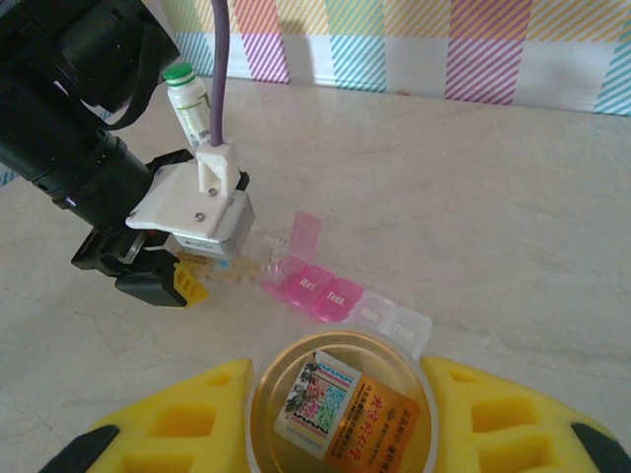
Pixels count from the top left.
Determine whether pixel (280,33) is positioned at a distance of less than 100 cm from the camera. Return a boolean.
True
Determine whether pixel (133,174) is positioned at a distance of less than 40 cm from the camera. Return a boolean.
True
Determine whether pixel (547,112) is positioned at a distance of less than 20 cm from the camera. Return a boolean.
False
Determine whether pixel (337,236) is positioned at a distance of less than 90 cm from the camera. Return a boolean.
True
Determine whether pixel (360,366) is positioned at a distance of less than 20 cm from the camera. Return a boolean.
True
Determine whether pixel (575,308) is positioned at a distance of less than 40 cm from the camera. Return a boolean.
True
